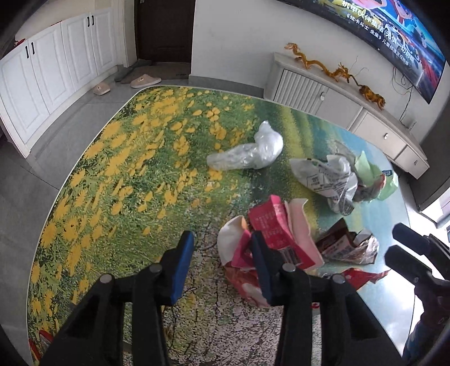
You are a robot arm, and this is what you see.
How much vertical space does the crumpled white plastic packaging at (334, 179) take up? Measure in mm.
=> 50mm
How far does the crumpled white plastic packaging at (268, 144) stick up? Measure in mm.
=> 33mm
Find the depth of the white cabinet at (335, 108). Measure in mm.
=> 825mm
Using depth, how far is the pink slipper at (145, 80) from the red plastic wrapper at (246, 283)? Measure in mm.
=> 1590mm
